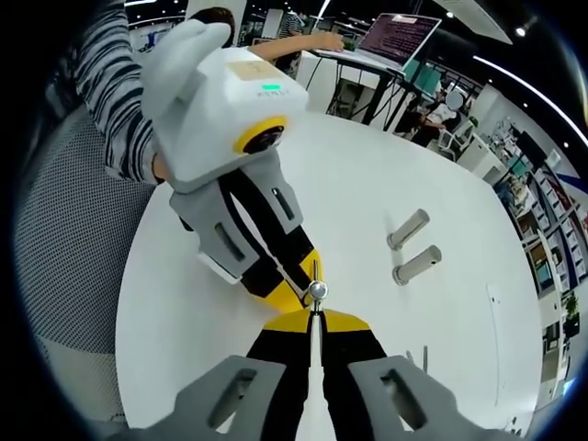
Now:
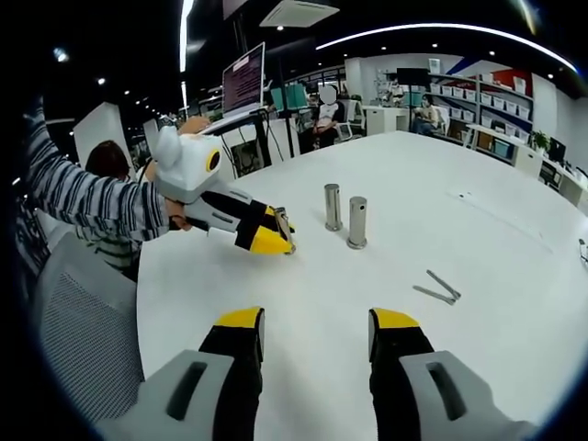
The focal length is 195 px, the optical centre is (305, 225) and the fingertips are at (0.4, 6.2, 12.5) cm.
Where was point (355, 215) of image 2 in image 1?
[421, 260]
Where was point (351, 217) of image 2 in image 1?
[417, 258]
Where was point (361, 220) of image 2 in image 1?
[421, 268]
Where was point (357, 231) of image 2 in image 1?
[410, 271]
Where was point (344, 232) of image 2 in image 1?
[398, 259]
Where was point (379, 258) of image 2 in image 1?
[408, 306]
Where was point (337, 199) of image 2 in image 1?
[418, 229]
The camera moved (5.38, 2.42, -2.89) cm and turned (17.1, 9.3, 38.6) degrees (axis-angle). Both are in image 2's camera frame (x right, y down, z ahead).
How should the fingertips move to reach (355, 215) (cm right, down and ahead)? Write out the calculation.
Same point in image 1: (421, 260)
Lens distortion: too large to triangulate
Estimated depth ≈ 21.8 cm
Right of the camera = (x − centre x) × depth ÷ focal length = (355 − 305) × 21.8 ÷ 195 = 5.6 cm
Down from the camera = (y − centre y) × depth ÷ focal length = (215 − 225) × 21.8 ÷ 195 = -1.1 cm
From the fingertips = (right, down, depth) − fingertips = (5.6, -1.1, 21.8) − (0.4, 6.2, 12.5) = (5.2, -7.3, 9.3) cm
Between the fingers? no
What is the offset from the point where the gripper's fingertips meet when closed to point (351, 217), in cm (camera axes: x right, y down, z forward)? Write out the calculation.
Same point in image 1: (417, 258)
Lens distortion: too large to triangulate
Estimated depth ≈ 22.4 cm
Right of the camera = (x − centre x) × depth ÷ focal length = (351 − 305) × 22.4 ÷ 195 = 5.3 cm
Down from the camera = (y − centre y) × depth ÷ focal length = (217 − 225) × 22.4 ÷ 195 = -0.9 cm
From the fingertips = (right, down, depth) − fingertips = (5.3, -0.9, 22.4) − (0.4, 6.2, 12.5) = (4.9, -7.1, 9.9) cm
Between the fingers? no
